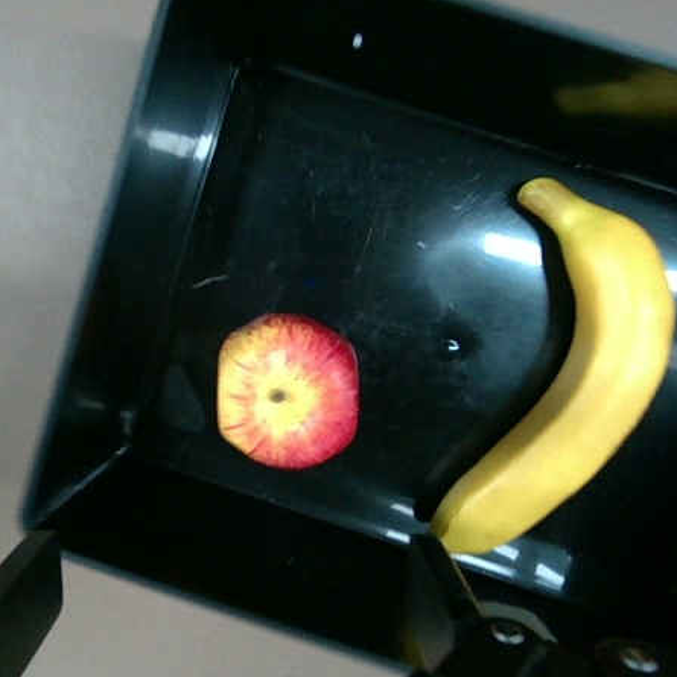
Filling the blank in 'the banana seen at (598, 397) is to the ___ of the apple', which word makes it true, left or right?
right
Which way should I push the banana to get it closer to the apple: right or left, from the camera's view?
left
